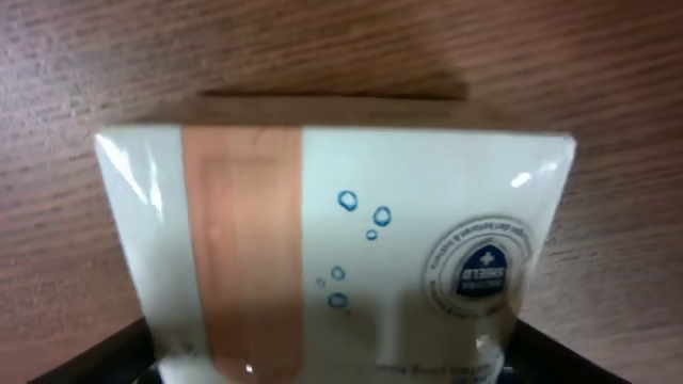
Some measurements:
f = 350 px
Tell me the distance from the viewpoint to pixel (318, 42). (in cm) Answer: Approximately 8.7 centimetres
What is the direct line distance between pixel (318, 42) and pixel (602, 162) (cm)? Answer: Approximately 9.1 centimetres
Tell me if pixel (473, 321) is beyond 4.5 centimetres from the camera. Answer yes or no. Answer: Yes
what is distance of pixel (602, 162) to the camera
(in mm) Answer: Approximately 103 millimetres
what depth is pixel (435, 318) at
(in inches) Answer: Approximately 2.6 inches
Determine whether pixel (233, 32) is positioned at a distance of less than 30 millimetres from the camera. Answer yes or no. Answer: No
